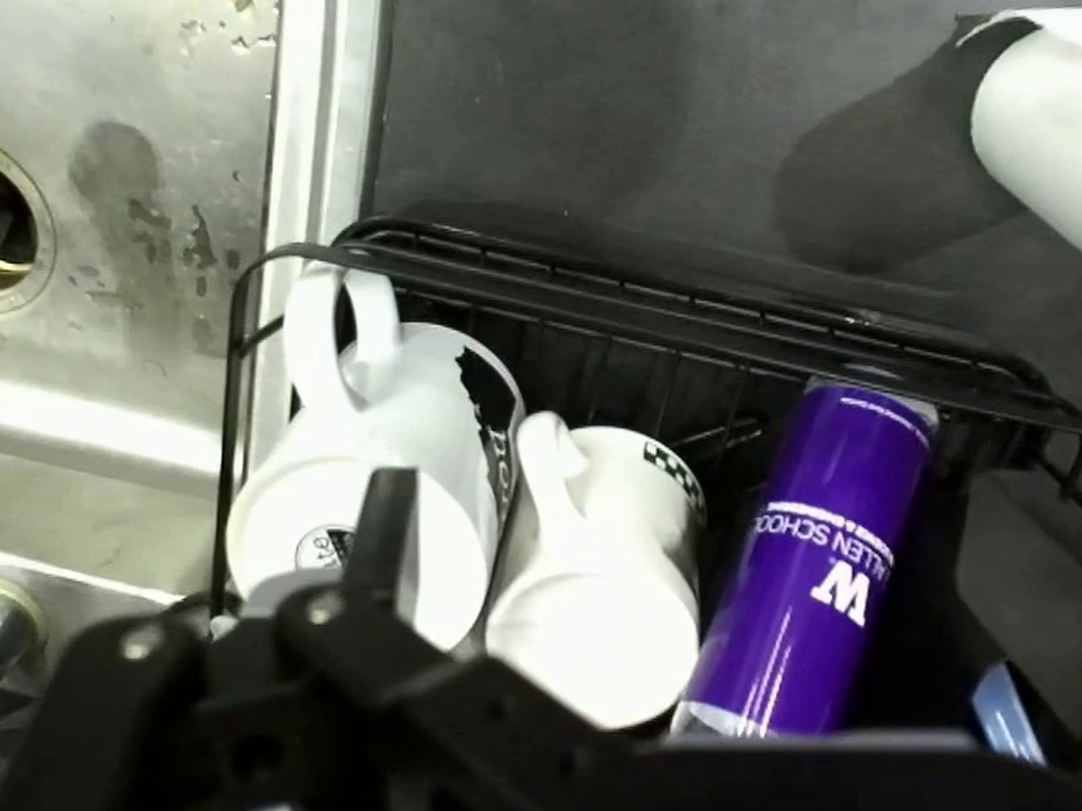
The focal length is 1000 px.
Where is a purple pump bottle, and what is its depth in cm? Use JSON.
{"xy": [814, 548], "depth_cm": 31.2}
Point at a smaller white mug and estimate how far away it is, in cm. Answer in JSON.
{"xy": [613, 616], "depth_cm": 32.2}
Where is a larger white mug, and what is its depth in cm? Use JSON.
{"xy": [441, 429], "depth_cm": 32.1}
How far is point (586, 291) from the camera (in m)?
0.361
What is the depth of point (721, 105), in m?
0.389
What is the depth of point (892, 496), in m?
0.320
